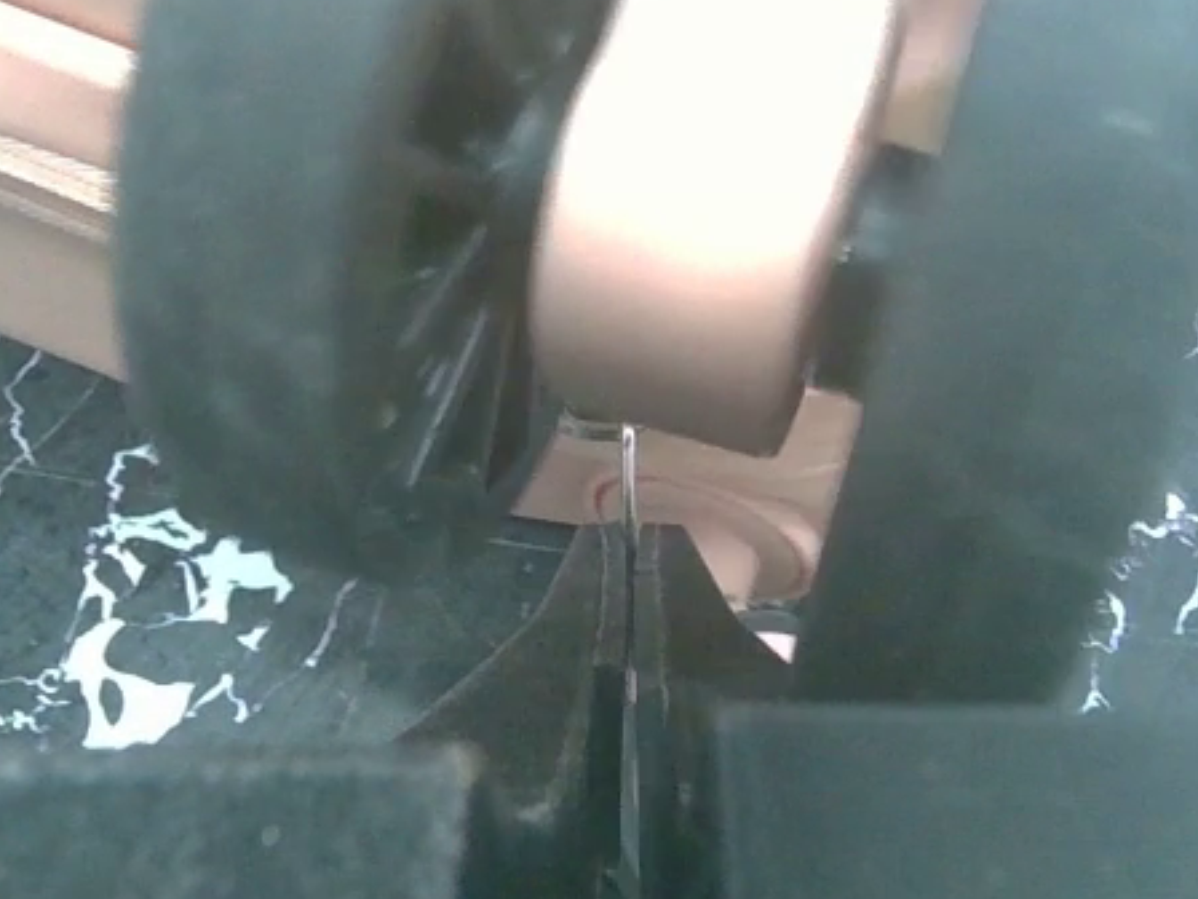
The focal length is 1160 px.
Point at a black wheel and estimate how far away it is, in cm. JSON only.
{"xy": [1046, 284], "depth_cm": 4.7}
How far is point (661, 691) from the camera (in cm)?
8.9
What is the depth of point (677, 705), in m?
0.085
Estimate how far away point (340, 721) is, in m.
0.229
